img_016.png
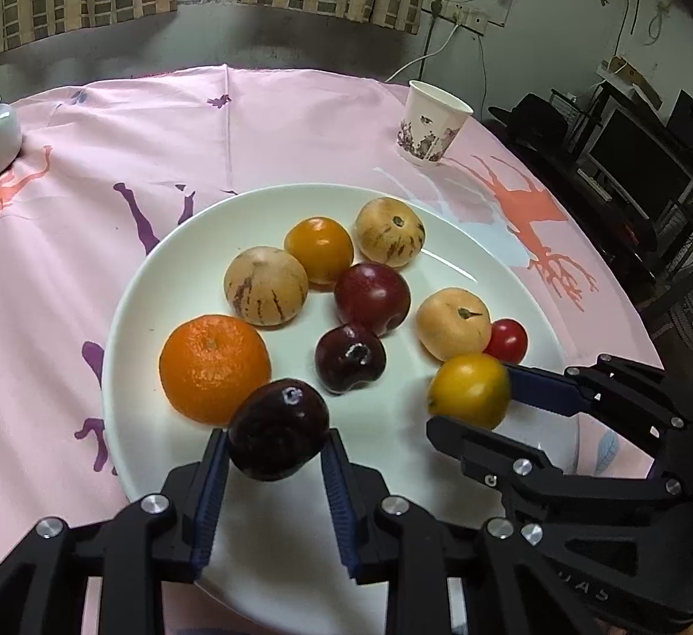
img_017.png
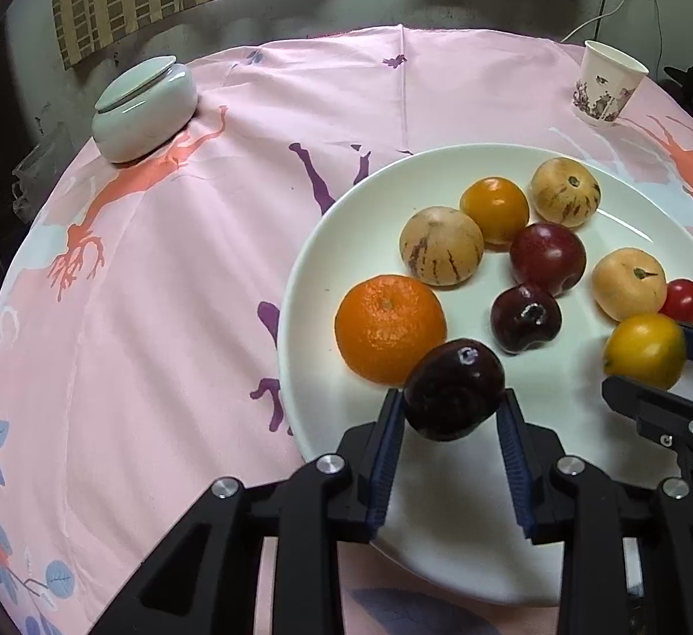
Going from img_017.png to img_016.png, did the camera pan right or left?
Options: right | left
right
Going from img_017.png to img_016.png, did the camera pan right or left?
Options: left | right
right
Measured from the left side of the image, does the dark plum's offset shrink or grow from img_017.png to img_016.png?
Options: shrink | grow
shrink
